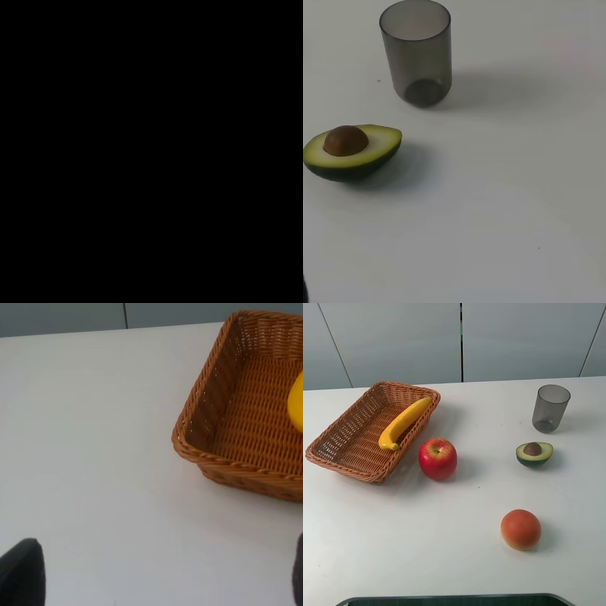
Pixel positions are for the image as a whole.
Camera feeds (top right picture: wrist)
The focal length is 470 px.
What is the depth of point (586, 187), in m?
0.440
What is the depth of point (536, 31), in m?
0.596
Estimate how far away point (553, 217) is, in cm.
41.9
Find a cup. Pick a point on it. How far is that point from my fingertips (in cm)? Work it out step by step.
Where the fingertips would meet: pixel (488, 248), depth ~ 12.0 cm
Cup: pixel (416, 51), depth ~ 44.3 cm
Ahead = object depth - fingertip depth = 44.3 - 12.0 = 32.3 cm
Right of the fingertips ~ -5.5 cm
Down from the fingertips ~ -10.2 cm
Straight-line distance = sqrt(ahead**2 + right**2 + down**2) = sqrt(32.3**2 + (-5.5)**2 + (-10.2)**2) = 34.3 cm
